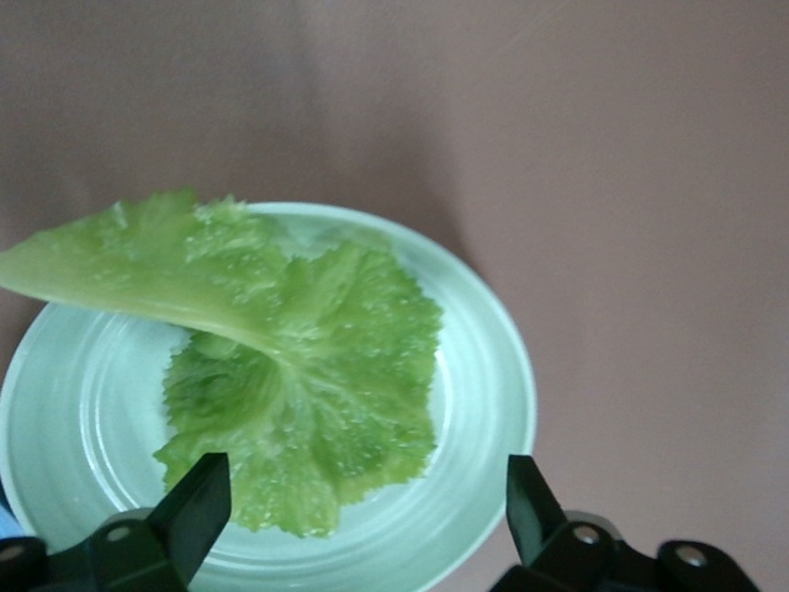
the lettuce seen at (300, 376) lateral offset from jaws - 26 mm left
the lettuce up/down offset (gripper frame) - 33 mm up
